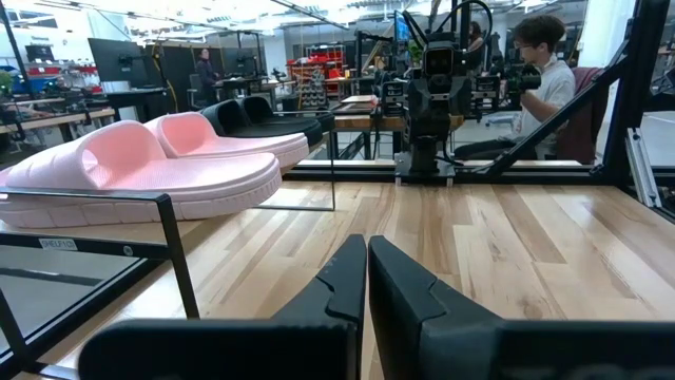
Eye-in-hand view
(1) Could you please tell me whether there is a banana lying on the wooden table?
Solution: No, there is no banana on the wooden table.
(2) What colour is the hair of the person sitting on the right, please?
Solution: Dark brown.
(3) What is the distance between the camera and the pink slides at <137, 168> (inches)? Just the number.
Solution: 11.6
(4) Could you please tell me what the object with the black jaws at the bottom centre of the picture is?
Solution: It is the gripper that the camera is mounted on.
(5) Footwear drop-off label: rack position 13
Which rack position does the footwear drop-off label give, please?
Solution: The label gives rack position 13.
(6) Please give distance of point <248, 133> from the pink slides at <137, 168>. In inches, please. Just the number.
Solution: 6.7
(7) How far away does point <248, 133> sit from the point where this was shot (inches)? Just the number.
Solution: 17.6
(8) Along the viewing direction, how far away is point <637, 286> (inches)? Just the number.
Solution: 14.9
